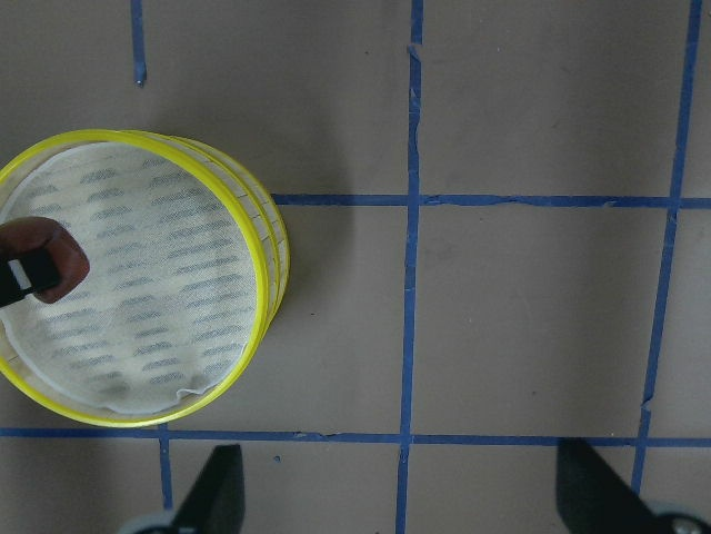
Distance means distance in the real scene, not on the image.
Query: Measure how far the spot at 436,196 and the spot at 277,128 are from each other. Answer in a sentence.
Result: The estimated distance from the spot at 277,128 to the spot at 436,196 is 0.156 m.
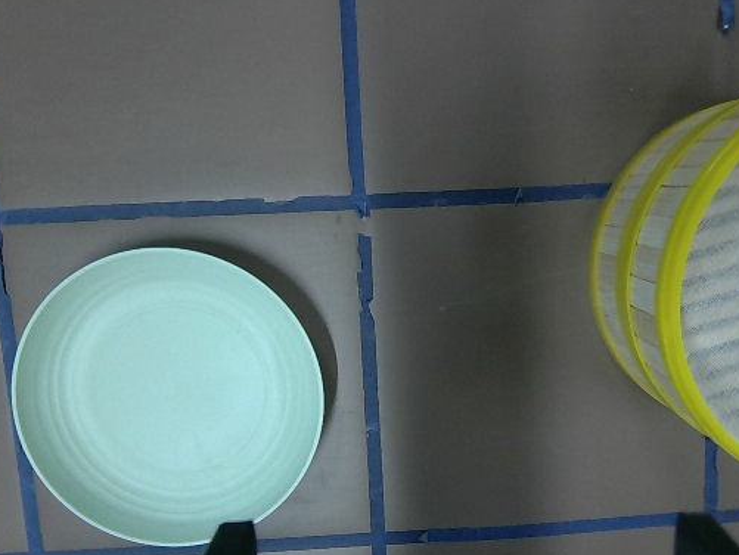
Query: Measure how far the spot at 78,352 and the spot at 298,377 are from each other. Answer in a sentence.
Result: The estimated distance from the spot at 298,377 to the spot at 78,352 is 0.147 m.
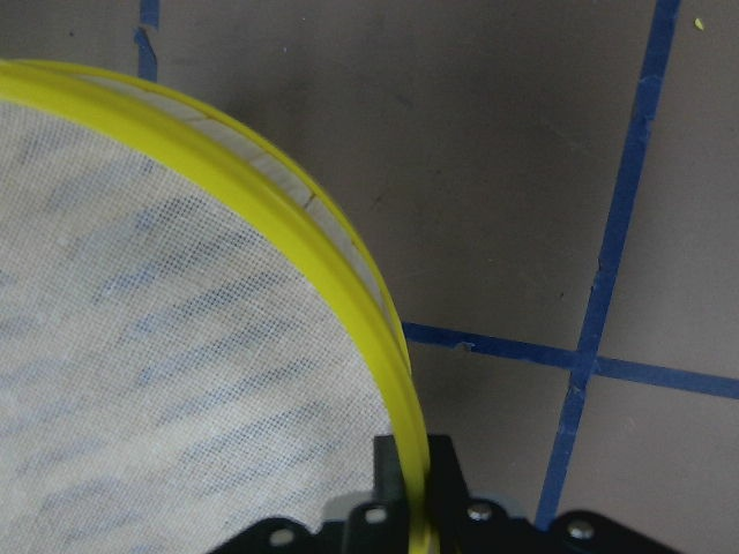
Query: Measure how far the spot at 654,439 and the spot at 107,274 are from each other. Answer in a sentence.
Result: The estimated distance from the spot at 107,274 to the spot at 654,439 is 0.263 m.
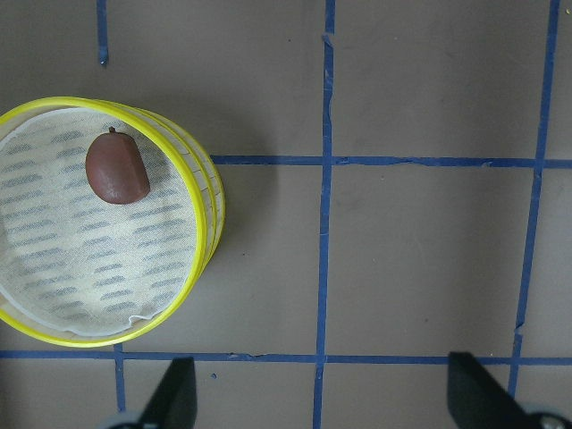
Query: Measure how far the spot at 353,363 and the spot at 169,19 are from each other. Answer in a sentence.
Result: The estimated distance from the spot at 169,19 to the spot at 353,363 is 0.444 m.
